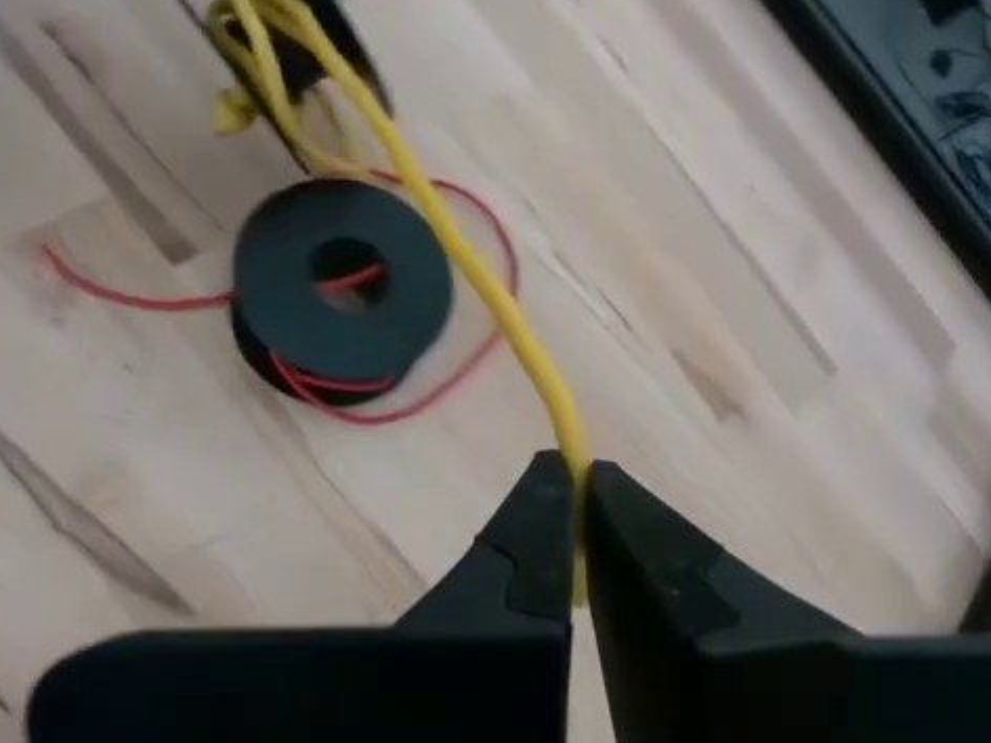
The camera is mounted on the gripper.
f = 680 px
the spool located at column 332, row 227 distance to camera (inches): 8
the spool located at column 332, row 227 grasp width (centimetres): 7
